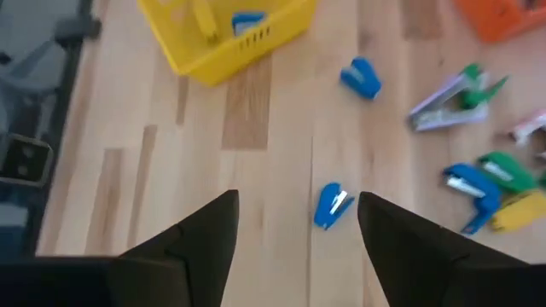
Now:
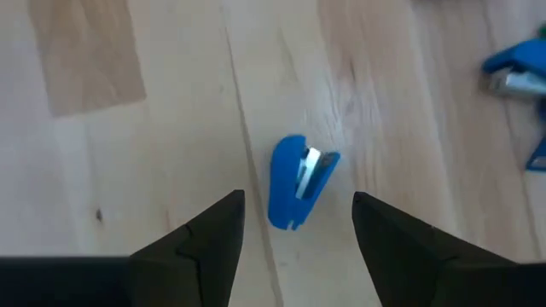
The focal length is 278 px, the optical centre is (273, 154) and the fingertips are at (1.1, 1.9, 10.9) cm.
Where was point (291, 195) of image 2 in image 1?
[327, 211]
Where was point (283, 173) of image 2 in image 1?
[325, 200]
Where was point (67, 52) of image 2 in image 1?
[237, 120]
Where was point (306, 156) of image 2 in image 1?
[339, 194]
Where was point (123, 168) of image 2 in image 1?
[247, 182]
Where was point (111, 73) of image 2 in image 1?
[254, 134]
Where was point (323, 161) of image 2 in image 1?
[347, 199]
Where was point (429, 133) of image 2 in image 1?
[408, 201]
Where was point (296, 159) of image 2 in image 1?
[333, 195]
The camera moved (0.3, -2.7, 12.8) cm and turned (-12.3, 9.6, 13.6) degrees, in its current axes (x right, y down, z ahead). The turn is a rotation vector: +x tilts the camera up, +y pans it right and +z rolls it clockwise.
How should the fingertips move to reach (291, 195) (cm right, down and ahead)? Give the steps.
In image 1: (327, 211)
Lens distortion: small
Corrected for the turn = (327, 211) rotated by (12.3, -9.6, -13.6) degrees = (284, 142)
Parallax in y = 142 − 195 = -53 px
Pixels from centre = 142 − 154 = -12 px
Depth = (focal length × move down − pixels from centre × move ahead) ÷ parallax = (278 × (-2.7) − (-12) × 12.8) ÷ (-53) = (-750.6 − (-153.6)) ÷ (-53) = -597 ÷ (-53) = 11.3 cm
Right of the camera = (x − centre x) × depth ÷ focal length = (291 − 273) × 11.3 ÷ 278 = 0.7 cm
Down from the camera = (y − centre y) × depth ÷ focal length = (195 − 154) × 11.3 ÷ 278 = 1.7 cm
Offset = (right, down, depth) − fingertips = (0.7, 1.7, 11.3) − (1.1, 1.9, 10.9) = (-0.4, -0.2, 0.4) cm
If I closed now, would that point be between the fingertips? yes
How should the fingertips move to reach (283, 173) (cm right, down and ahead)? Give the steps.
In image 1: (325, 200)
Lens distortion: small
Corrected for the turn = (325, 200) rotated by (12.3, -9.6, -13.6) degrees = (280, 132)
Parallax in y = 132 − 173 = -41 px
Pixels from centre = 132 − 154 = -22 px
Depth = (focal length × move down − pixels from centre × move ahead) ÷ parallax = (278 × (-2.7) − (-22) × 12.8) ÷ (-41) = (-750.6 − (-281.6)) ÷ (-41) = -469 ÷ (-41) = 11.4 cm
Right of the camera = (x − centre x) × depth ÷ focal length = (283 − 273) × 11.4 ÷ 278 = 0.4 cm
Down from the camera = (y − centre y) × depth ÷ focal length = (173 − 154) × 11.4 ÷ 278 = 0.8 cm
Offset = (right, down, depth) − fingertips = (0.4, 0.8, 11.4) − (1.1, 1.9, 10.9) = (-0.7, -1.1, 0.5) cm
If I closed now, would that point be between the fingertips? maybe
